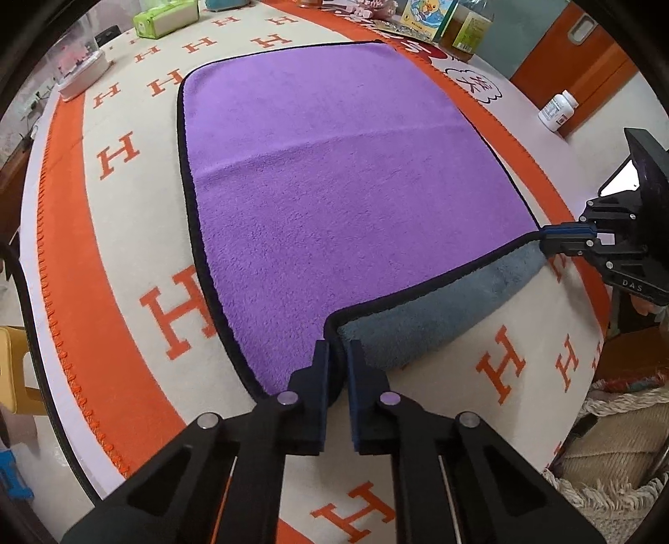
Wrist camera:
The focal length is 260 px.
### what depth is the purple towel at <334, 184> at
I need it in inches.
6.5in

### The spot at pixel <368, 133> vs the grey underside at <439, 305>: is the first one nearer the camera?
no

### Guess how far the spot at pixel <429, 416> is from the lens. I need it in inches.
2.9in

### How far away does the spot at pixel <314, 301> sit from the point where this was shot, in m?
0.144m

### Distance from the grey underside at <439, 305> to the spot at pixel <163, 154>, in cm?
23.3cm

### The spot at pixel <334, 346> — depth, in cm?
13.1cm

